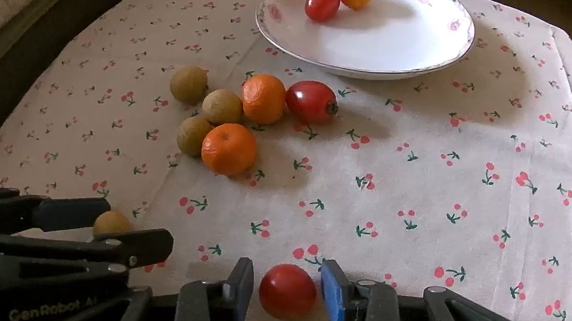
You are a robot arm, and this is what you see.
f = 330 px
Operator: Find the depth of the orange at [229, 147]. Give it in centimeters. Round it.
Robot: It's 19 cm away.
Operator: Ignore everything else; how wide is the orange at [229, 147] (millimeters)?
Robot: roughly 34 mm
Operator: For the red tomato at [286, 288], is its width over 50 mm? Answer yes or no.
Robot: no
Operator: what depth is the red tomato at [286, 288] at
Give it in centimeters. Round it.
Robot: The red tomato at [286, 288] sits about 13 cm away.
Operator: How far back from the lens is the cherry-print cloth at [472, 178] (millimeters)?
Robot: 187 mm, roughly.
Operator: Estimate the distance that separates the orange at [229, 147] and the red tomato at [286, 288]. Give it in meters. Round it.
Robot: I'd say 0.10 m.
